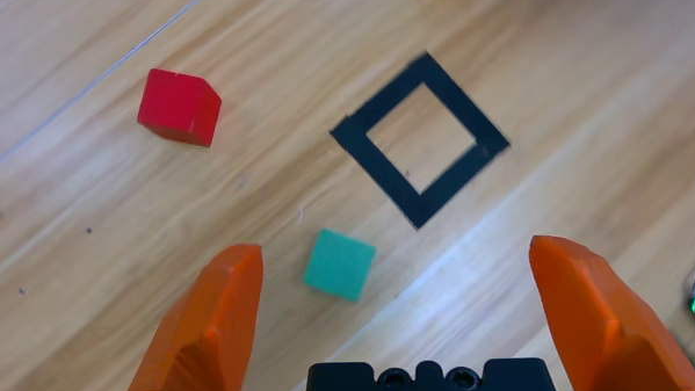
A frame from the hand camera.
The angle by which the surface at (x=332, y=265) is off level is 2°.
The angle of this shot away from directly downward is 10°.
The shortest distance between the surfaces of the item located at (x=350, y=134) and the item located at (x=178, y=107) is 8 cm.
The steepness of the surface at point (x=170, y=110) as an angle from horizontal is 1°.
